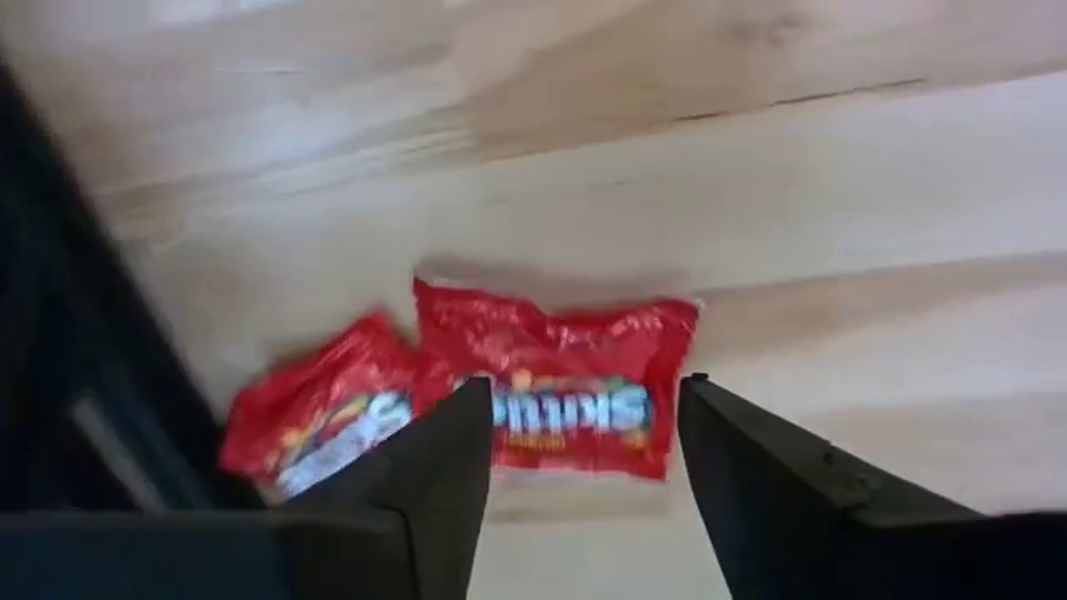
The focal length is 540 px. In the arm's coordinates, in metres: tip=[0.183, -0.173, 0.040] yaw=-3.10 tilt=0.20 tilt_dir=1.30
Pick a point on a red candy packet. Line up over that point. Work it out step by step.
Red candy packet: pixel (584, 365)
Where the gripper would land: (585, 285)
Gap right in the image ≈ 0.000 m
Gap up in the image ≈ -0.020 m
Image right, in the arm's axes = (cos(yaw), sin(yaw)) = (cos(-3.10), sin(-3.10)) = (-0.999, -0.042)
Image up, in the arm's axes = (-sin(yaw), cos(yaw)) = (0.042, -0.999)
Move = gap right × image right + gap up × image up = 0.000 × (-0.999, -0.042) + (-0.020) × (0.042, -0.999) = (-0.001, 0.020) m
New position = tip + move = (0.183, -0.173) + (-0.001, 0.020) = (0.182, -0.153) m
Distance to move = √((-0.001)² + 0.020²) = 0.02002 m
Lined up already (within 0.02 m)? 0.02002 ≥ 0.02, so no
